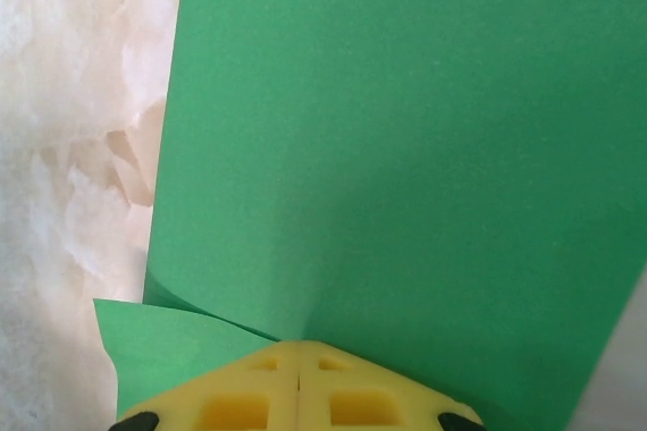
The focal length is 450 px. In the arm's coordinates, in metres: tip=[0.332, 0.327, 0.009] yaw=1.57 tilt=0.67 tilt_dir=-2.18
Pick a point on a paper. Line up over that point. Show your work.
Paper: pixel (389, 123)
Where the gripper would land: (305, 361)
Error right in the picture ≈ 0.019 m
Error up in the picture ≈ 0.049 m
Picture right, in the arm's axes = (cos(yaw), sin(yaw)) = (cos(1.57), sin(1.57)) = (0.001, 1.000)
Picture up, in the arm's axes = (-sin(yaw), cos(yaw)) = (-1.000, 0.001)
Move = error right * picture right + error up * picture up = 0.019 * (0.001, 1.000) + 0.049 * (-1.000, 0.001) = (-0.049, 0.019) m
Goal = tip + move = (0.332, 0.327) + (-0.049, 0.019) = (0.283, 0.346) m
Length of the move = sqrt((-0.049)^2 + 0.019^2) = 0.053 m
Lined up before the move (within 0.02 m)? 0.053 >= 0.02, so no
